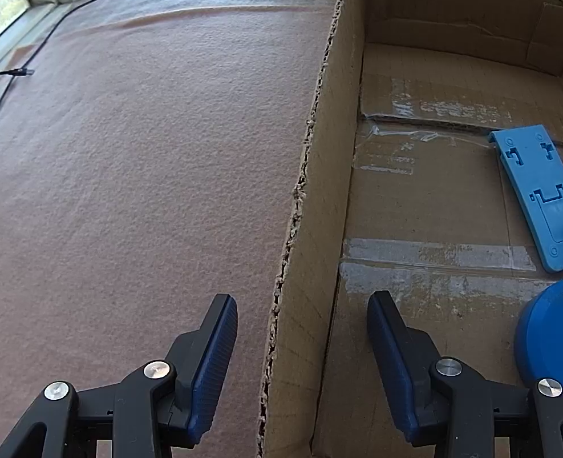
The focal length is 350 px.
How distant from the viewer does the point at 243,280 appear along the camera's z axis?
0.15 metres

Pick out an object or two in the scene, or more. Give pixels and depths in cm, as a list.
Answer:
- cardboard box (304, 197): 9.0 cm
- pink mat (110, 174): 18.8 cm
- blue phone stand (538, 197): 13.3 cm

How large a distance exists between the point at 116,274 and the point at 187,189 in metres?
0.06

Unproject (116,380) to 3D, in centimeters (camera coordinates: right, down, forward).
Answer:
(-7.3, 6.6, 13.1)

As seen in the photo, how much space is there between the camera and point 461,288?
0.13 m

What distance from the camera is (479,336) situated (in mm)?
118

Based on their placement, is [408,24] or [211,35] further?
[211,35]

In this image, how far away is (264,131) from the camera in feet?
0.61

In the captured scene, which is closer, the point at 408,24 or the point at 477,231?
the point at 477,231

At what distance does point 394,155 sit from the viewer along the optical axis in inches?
6.45

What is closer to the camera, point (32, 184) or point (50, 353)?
point (50, 353)

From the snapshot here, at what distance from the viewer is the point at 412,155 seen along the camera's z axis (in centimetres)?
16.3

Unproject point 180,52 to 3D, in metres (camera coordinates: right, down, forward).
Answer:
(-0.081, -0.136, 0.242)

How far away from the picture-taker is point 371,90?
0.18 meters

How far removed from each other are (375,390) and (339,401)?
0.54 inches

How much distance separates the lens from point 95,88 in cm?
23.6

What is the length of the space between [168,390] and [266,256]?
0.270 feet

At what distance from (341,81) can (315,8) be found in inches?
6.69
